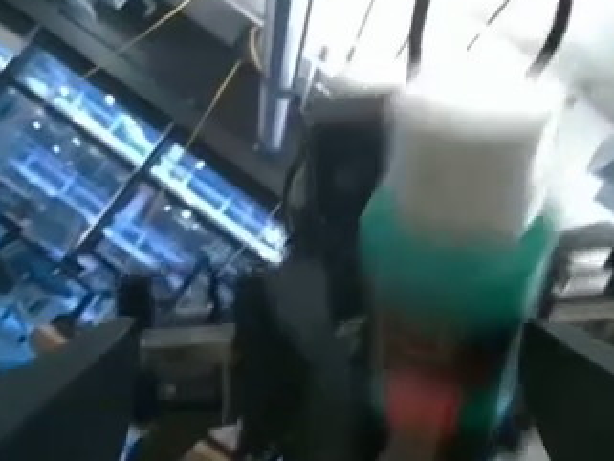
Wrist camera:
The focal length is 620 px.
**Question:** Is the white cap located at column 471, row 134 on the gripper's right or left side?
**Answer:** Right

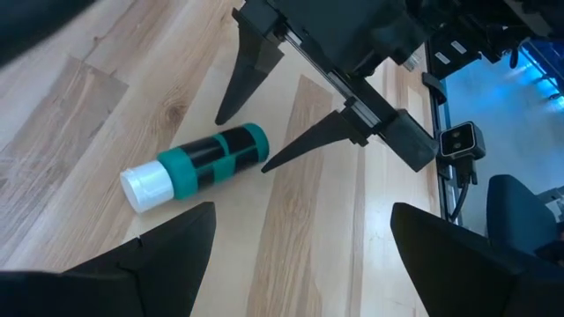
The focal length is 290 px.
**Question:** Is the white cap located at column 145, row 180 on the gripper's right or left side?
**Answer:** Left

